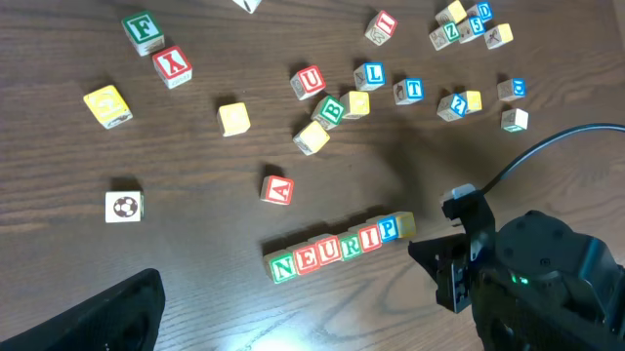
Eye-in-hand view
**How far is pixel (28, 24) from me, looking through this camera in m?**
Maybe 0.325 m.

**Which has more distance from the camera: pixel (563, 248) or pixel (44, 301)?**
The more distant is pixel (44, 301).

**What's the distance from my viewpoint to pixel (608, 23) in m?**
Looks like 0.730 m.

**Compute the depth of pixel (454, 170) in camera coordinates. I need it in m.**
It's roughly 0.522 m from the lens.

